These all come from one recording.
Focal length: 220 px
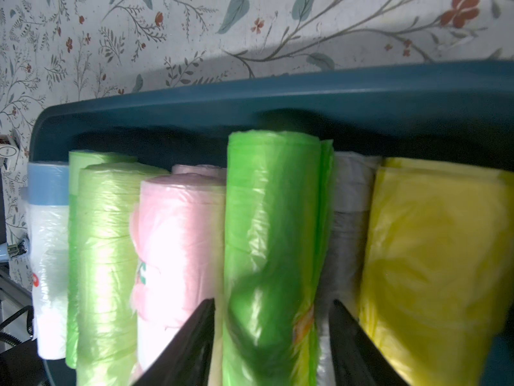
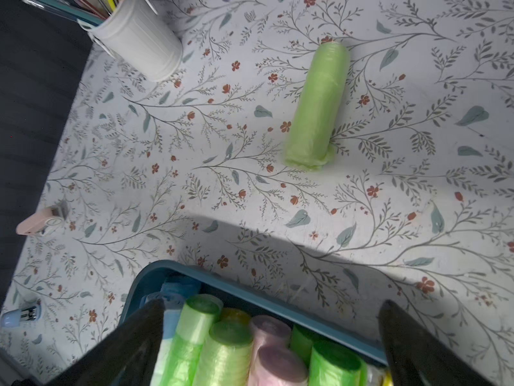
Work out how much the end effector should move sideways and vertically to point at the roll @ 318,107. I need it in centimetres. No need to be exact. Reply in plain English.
Approximately 5cm right and 5cm up.
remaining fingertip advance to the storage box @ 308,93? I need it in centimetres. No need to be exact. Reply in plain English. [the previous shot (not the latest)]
2cm from the fingertips.
